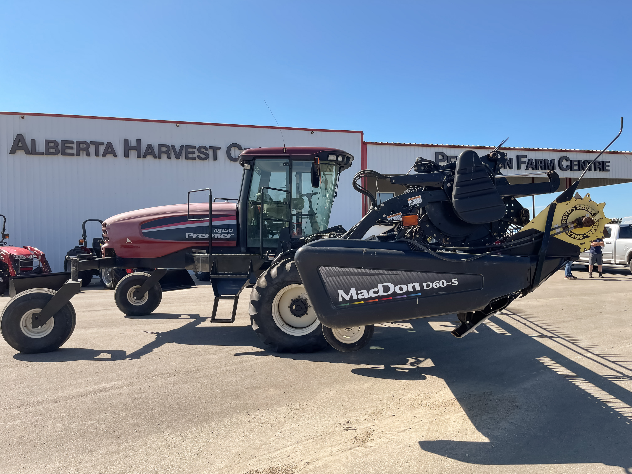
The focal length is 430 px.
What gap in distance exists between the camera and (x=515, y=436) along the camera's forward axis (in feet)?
10.3

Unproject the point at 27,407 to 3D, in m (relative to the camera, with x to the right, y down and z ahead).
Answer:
(-2.52, 1.49, 3.71)

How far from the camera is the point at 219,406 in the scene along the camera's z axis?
12.2 ft

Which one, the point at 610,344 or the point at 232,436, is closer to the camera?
the point at 232,436

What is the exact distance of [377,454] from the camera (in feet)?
9.48

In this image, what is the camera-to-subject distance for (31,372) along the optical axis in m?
4.70

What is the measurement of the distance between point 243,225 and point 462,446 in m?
4.42

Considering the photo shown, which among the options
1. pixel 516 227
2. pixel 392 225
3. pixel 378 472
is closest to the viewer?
pixel 378 472

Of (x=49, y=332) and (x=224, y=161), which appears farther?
(x=224, y=161)

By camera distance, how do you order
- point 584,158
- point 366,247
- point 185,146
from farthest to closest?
point 584,158 → point 185,146 → point 366,247

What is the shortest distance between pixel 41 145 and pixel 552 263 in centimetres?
1852

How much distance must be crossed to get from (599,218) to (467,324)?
1537 millimetres

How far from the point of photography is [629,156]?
24.7 m

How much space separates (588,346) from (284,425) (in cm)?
446

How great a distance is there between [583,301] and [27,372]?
32.8 feet

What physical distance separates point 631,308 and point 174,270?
892 centimetres

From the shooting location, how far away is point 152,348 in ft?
18.5

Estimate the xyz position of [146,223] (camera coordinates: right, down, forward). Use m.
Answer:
(-2.74, -0.22, 6.88)

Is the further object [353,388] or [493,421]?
[353,388]

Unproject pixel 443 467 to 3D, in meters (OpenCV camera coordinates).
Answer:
(0.82, 1.48, 2.72)

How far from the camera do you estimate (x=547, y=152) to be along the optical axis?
22.8 m

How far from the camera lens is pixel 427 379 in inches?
173

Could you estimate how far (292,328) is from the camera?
5.42 m
